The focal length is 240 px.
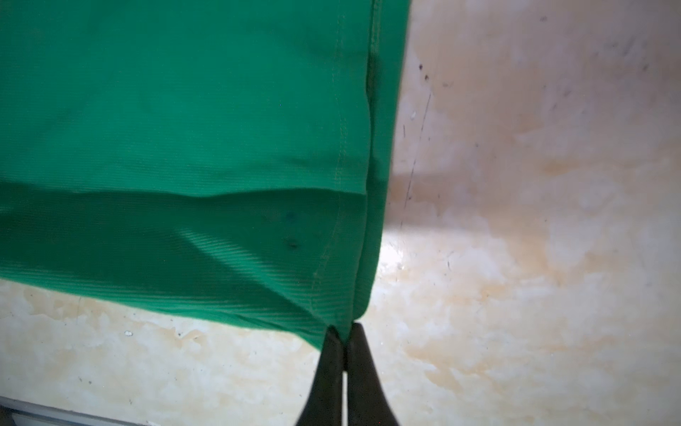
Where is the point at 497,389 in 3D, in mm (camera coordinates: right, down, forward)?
(105, 116, 164)

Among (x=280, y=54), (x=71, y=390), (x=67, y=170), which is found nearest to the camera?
(x=280, y=54)

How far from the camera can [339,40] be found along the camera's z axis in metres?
0.113

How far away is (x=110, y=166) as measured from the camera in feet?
0.444

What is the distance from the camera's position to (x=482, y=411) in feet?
0.561

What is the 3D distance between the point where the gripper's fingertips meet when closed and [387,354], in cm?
9.2

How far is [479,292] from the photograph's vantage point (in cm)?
14.6

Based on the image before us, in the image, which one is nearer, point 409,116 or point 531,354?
point 409,116

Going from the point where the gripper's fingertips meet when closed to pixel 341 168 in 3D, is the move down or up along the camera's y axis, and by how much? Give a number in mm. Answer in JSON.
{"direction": "up", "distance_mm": 70}

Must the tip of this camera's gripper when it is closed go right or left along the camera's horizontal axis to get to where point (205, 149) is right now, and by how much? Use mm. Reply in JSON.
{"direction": "left", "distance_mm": 72}

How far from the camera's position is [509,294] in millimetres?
144

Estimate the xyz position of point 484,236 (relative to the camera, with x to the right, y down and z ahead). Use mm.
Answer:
(79, 15, 136)

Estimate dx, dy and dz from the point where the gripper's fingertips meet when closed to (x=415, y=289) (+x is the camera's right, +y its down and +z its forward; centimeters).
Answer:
(4.6, -0.2, 5.7)

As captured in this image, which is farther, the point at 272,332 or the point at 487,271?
the point at 272,332

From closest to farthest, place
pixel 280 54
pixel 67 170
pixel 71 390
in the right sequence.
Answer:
pixel 280 54
pixel 67 170
pixel 71 390

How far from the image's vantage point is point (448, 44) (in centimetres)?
11.2

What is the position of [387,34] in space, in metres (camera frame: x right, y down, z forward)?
(0.020, -0.077, 0.112)

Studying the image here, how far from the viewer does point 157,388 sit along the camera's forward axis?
213 millimetres

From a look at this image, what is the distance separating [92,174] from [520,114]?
23.5cm

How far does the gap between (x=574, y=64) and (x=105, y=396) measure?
0.420 m

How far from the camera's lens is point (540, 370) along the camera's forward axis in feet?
0.510

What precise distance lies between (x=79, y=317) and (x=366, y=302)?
0.252m

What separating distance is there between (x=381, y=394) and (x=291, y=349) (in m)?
0.138

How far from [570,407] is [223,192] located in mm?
258

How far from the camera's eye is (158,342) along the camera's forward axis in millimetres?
196

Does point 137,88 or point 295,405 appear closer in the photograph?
point 137,88

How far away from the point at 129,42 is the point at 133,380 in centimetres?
25.6
